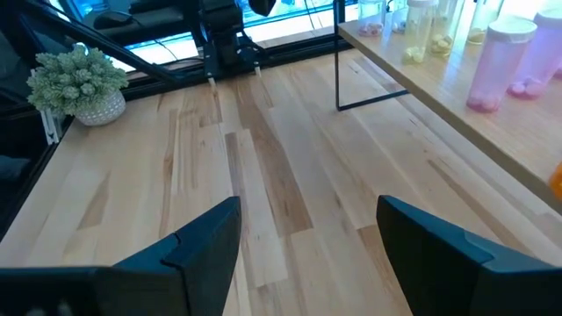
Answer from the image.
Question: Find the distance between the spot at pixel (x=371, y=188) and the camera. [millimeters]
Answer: 367 millimeters

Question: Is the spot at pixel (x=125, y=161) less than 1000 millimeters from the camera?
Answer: yes

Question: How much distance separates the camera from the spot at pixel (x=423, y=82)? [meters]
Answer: 0.266 meters

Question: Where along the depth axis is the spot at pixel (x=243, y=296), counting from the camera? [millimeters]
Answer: 285 millimeters

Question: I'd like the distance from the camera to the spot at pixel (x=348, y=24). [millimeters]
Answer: 407 millimeters

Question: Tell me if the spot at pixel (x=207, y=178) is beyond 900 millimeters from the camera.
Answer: no

